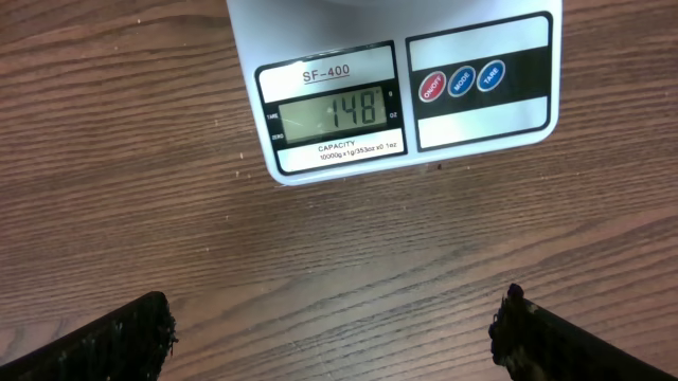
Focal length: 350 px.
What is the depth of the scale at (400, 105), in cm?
17.3
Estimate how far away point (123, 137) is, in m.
0.195
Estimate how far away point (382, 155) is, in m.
0.180
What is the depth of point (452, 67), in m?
0.166
